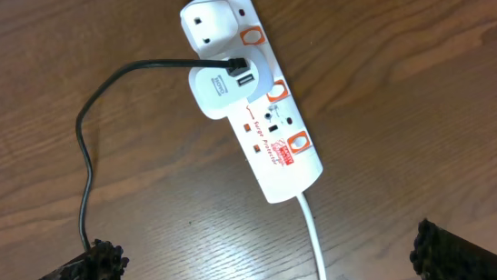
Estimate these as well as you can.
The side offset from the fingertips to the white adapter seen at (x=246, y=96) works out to 8 millimeters to the left.
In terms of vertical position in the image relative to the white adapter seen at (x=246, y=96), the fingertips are further down.
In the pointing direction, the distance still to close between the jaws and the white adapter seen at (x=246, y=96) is 172 millimeters.
